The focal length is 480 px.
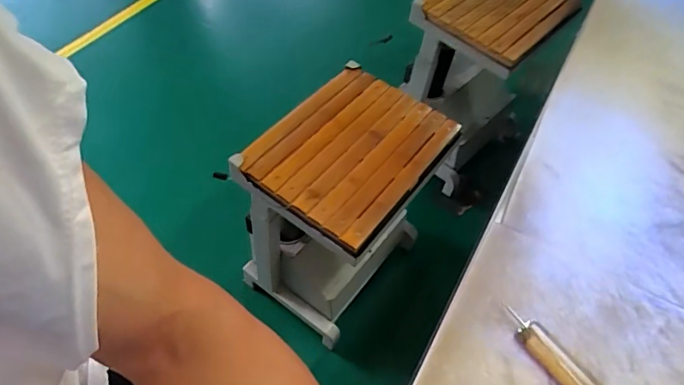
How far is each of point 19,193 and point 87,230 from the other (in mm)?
39

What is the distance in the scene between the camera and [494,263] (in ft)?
1.61

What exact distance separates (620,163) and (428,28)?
2.323ft

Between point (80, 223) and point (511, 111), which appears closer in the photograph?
point (80, 223)

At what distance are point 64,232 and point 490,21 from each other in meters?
1.15

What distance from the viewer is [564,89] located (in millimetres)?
662

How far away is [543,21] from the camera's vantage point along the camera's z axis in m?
1.20

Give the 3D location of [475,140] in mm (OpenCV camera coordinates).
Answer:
(442, -172, 1602)

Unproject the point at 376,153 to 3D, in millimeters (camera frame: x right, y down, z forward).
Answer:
(67, -75, 932)

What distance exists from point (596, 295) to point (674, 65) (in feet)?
1.45

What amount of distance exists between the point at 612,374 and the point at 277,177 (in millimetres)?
603

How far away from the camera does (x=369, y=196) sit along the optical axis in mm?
863

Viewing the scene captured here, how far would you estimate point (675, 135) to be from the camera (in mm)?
623

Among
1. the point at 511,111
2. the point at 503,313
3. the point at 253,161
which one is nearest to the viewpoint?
the point at 503,313

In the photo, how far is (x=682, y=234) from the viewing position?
529 millimetres

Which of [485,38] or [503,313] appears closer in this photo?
[503,313]

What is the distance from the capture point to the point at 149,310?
30.5 cm

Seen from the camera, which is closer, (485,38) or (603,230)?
(603,230)

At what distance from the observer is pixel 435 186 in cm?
151.4

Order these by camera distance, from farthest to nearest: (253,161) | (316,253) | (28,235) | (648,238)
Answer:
1. (316,253)
2. (253,161)
3. (648,238)
4. (28,235)

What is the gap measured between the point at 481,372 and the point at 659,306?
0.662 feet

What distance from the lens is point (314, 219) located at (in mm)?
818

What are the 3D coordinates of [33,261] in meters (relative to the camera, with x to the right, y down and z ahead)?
(-0.147, 0.033, 0.231)
